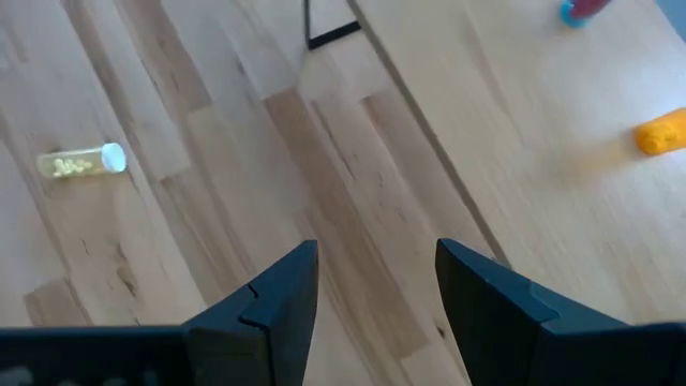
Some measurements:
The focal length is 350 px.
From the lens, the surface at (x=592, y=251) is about 20.7 cm away.
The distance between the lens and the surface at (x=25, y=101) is 32.8 cm.
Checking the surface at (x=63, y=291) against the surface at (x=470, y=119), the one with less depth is the surface at (x=470, y=119).
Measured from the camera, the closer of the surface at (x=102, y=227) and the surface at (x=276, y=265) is the surface at (x=276, y=265).
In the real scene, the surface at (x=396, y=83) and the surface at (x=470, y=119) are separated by 5.2 cm, point to point.
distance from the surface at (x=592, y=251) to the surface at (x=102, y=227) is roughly 38.9 cm
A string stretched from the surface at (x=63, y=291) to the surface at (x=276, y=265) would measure 32.8 cm.
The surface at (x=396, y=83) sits 22.2 cm from the camera.
